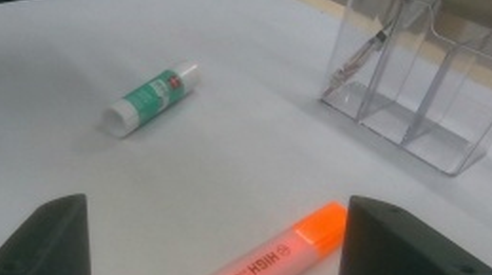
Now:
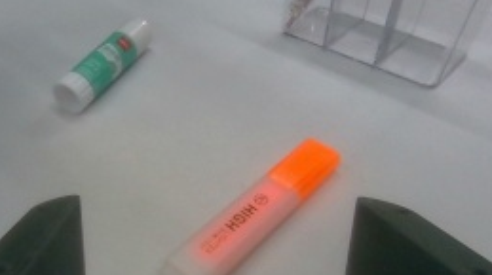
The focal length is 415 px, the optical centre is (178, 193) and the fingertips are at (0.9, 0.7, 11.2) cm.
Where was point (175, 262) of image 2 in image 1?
out of view
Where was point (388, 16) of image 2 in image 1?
[421, 104]
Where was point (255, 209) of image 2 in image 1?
[277, 258]
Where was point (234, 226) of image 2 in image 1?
[256, 270]
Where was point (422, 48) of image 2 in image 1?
[447, 138]
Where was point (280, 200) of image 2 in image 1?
[300, 254]
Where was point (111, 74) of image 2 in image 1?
[157, 108]
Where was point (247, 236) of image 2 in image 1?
out of view
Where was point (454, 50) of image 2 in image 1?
[477, 146]
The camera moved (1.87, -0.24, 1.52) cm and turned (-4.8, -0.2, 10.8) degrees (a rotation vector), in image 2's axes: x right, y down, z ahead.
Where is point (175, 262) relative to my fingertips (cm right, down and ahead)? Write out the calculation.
In image 1: out of view, so can't triangulate
Depth ≈ 19.0 cm
Right of the camera = (x - centre x) × depth / focal length = (175 - 178) × 19.0 / 415 = -0.1 cm
Down from the camera = (y - centre y) × depth / focal length = (262 - 193) × 19.0 / 415 = 3.2 cm
Offset = (right, down, depth) - fingertips = (-0.1, 3.2, 19.0) - (0.9, 0.7, 11.2) = (-1.0, 2.5, 7.8) cm
Would the fingertips close on that exact spot? no
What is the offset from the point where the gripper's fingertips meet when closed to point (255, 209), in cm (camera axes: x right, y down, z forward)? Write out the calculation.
In image 1: (277, 258)
Lens distortion: small
Corrected for the turn = (277, 258) rotated by (4.8, 0.2, -10.8) degrees = (285, 203)
Parallax in x = 285 - 255 = 30 px
Pixels from centre = 285 - 178 = 107 px
Depth = (focal length × move right - pixels from centre × move ahead) / parallax = (415 × 1.87 - 107 × 1.52) / 30 = (776.05 - 162.64) / 30 = 613.41 / 30 = 20.4 cm
Right of the camera = (x - centre x) × depth / focal length = (255 - 178) × 20.4 / 415 = 3.8 cm
Down from the camera = (y - centre y) × depth / focal length = (209 - 193) × 20.4 / 415 = 0.8 cm
Offset = (right, down, depth) - fingertips = (3.8, 0.8, 20.4) - (0.9, 0.7, 11.2) = (2.9, 0.1, 9.2) cm
Would the fingertips close on that exact spot? no
